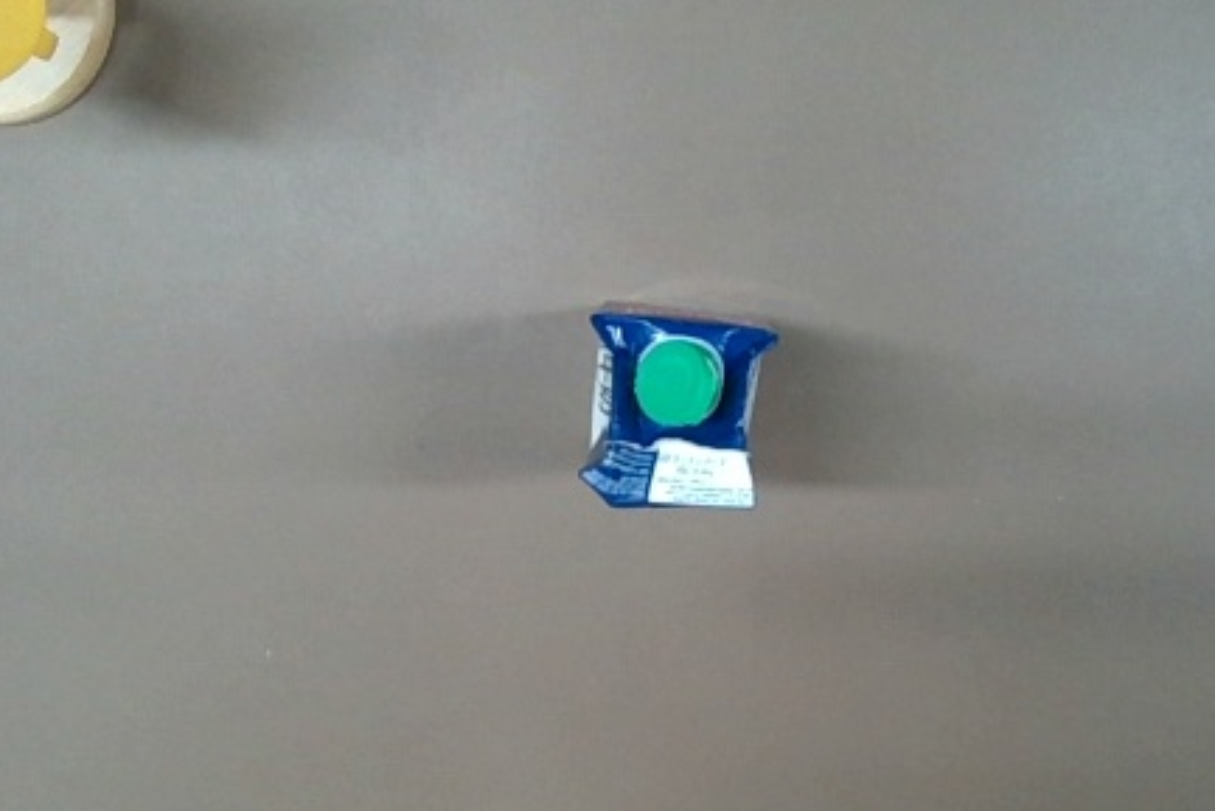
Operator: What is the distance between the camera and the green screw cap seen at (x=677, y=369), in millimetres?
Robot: 390
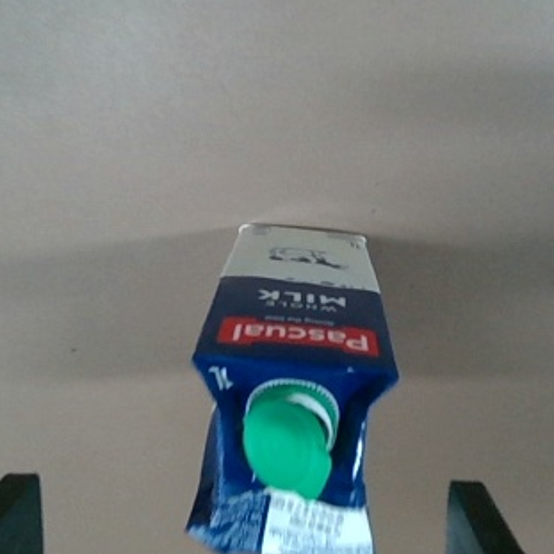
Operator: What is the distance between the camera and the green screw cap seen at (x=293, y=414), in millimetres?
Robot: 217
